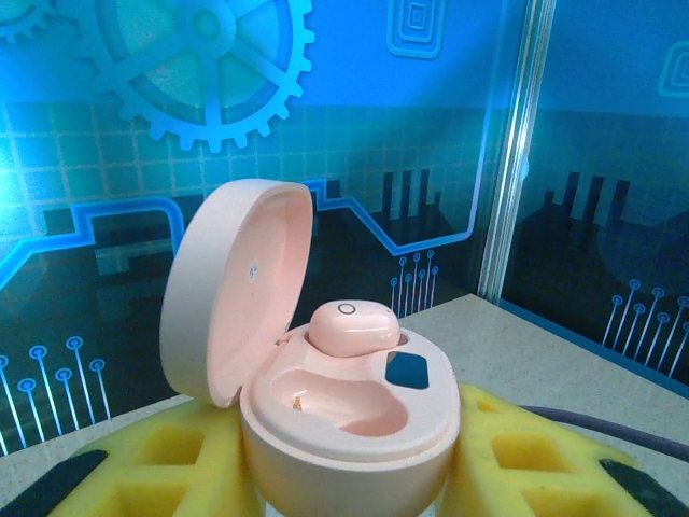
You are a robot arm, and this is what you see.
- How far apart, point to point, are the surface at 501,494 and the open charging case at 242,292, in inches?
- 2.1 in.
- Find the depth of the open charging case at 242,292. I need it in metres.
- 0.082 m.
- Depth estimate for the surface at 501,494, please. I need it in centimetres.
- 5.4 cm.
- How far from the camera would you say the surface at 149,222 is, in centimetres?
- 51.7 cm.
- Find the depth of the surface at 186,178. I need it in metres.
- 0.526 m.
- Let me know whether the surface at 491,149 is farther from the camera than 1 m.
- No.
